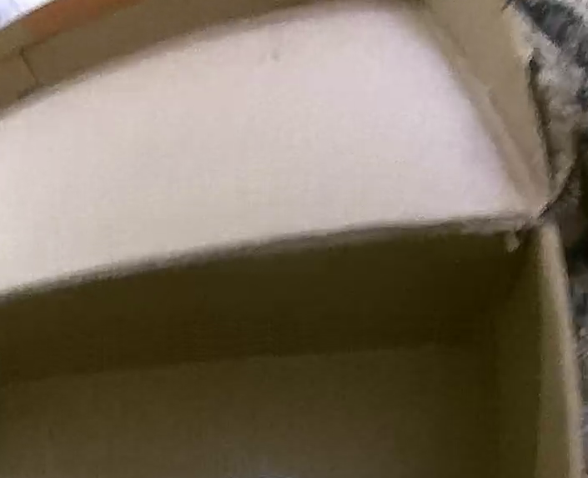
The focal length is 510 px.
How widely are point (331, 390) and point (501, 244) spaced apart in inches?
4.36

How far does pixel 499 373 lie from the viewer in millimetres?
172

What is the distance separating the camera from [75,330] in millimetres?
163

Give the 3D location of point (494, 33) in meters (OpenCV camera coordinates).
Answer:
(0.058, -0.061, 0.132)

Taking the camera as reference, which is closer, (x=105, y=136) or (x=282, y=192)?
(x=282, y=192)

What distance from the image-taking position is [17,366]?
0.207 metres

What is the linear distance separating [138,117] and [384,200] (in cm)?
10.9

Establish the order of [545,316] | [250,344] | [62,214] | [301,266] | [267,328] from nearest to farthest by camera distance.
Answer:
1. [545,316]
2. [301,266]
3. [62,214]
4. [267,328]
5. [250,344]

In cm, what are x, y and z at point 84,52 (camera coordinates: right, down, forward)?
(-10.6, -10.9, 25.6)

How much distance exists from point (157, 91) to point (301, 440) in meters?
0.153

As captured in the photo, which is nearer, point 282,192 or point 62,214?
point 282,192

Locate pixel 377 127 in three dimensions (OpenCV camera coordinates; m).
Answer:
(0.024, -0.033, 0.144)

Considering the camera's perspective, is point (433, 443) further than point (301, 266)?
Yes

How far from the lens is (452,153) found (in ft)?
0.424

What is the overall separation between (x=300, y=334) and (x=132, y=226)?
75mm

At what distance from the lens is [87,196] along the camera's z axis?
0.156m

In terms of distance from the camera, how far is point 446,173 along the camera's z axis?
0.124m

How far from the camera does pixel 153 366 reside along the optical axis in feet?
0.722

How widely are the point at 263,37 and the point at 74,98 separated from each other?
93mm

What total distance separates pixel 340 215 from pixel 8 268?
10.0 cm

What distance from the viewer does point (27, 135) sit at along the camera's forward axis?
21.5cm

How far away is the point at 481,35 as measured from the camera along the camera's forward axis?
0.143m

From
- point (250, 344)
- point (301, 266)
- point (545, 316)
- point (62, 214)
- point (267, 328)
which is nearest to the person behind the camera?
point (545, 316)
